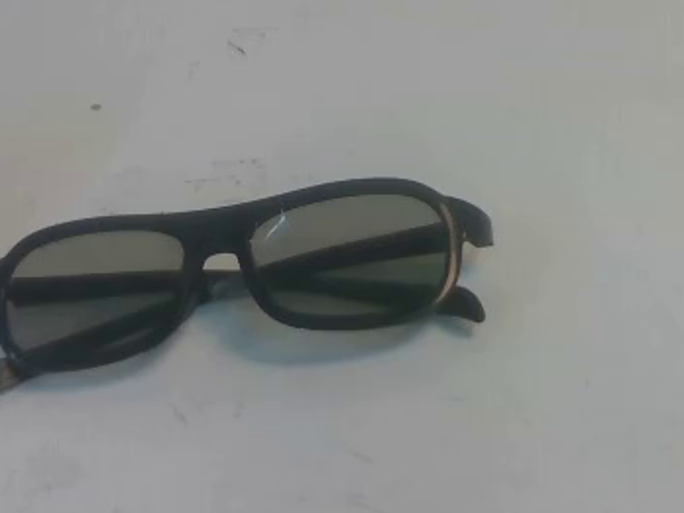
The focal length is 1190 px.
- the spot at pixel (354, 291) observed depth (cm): 35.3
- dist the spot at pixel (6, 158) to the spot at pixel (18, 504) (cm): 18.9
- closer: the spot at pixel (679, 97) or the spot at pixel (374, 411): spot at pixel (374, 411)
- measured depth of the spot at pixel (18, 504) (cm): 32.4
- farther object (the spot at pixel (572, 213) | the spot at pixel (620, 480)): spot at pixel (572, 213)
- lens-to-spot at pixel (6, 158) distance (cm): 47.6
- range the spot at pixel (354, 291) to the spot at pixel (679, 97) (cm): 15.3
